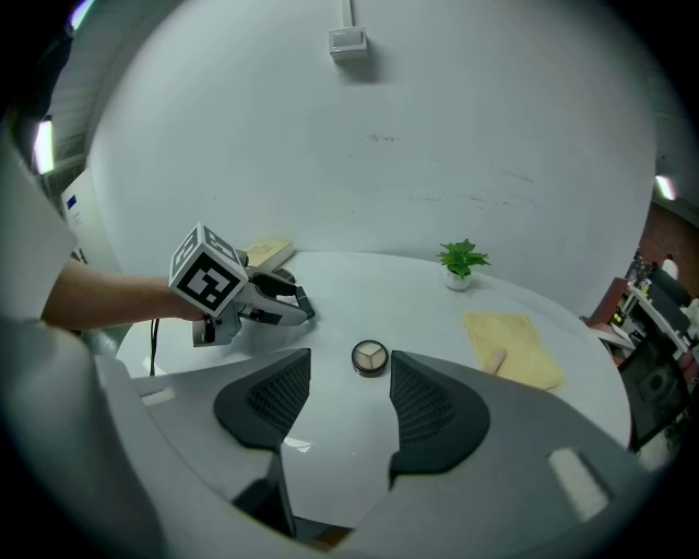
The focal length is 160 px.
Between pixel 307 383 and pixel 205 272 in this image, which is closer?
pixel 307 383

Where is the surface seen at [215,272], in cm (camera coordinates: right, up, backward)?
(-14.0, 0.2, -14.4)

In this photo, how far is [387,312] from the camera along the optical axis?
29.4cm

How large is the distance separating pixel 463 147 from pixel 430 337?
17.92 inches

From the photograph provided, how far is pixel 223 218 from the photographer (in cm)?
51.6

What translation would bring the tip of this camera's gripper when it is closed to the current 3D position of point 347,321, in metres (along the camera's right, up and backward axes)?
(0.004, -0.030, -0.175)

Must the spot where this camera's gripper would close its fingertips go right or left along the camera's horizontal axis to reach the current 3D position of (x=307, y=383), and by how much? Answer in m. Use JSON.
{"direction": "left", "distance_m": 0.021}

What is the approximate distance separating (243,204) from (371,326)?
0.55 meters

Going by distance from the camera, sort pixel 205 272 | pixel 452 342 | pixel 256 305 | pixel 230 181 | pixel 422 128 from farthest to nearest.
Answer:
pixel 230 181
pixel 422 128
pixel 452 342
pixel 256 305
pixel 205 272

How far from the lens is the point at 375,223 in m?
0.46

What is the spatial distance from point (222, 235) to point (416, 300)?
0.72 metres

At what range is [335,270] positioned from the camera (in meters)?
0.43

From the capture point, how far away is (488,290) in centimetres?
31.5

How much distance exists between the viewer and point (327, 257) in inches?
19.42

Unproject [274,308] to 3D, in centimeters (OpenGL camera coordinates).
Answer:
(-10.5, -4.8, -21.7)

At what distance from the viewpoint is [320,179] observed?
1.349ft

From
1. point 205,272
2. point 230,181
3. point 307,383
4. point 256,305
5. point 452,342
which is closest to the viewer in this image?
point 307,383

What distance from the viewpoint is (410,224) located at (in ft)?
1.45

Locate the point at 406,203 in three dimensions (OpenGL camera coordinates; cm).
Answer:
(15.4, 19.1, -41.3)

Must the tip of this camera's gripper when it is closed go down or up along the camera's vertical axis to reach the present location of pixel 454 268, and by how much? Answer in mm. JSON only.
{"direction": "up", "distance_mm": 65}

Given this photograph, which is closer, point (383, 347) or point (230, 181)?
point (383, 347)

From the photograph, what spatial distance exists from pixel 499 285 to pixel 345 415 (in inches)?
17.14

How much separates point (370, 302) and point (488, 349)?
0.725 ft

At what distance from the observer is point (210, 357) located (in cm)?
21.4

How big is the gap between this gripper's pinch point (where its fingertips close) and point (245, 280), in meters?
0.13

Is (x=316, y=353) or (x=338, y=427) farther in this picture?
(x=316, y=353)

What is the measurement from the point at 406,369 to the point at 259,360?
0.246 feet
